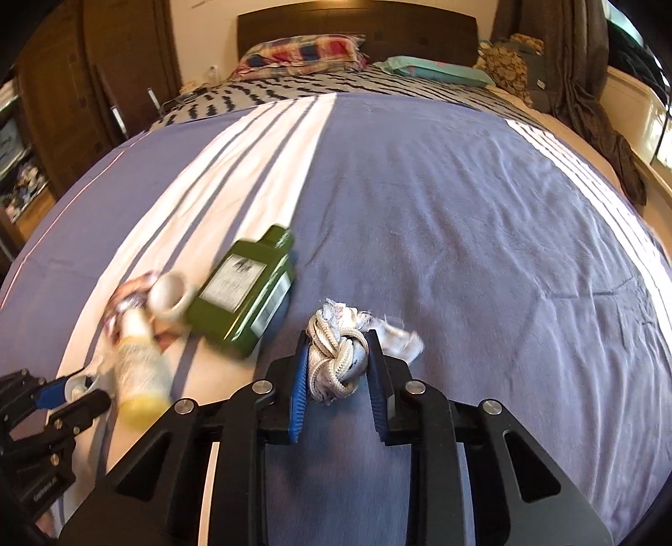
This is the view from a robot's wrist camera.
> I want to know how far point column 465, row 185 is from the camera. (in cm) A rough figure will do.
24 centimetres.
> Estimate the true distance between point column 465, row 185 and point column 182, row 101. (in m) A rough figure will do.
1.64 metres.
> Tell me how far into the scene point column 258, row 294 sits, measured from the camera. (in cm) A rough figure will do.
13 centimetres.
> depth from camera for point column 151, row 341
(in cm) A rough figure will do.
12 centimetres.
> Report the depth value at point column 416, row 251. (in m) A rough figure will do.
0.17 metres.
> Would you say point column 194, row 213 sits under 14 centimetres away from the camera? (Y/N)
N.
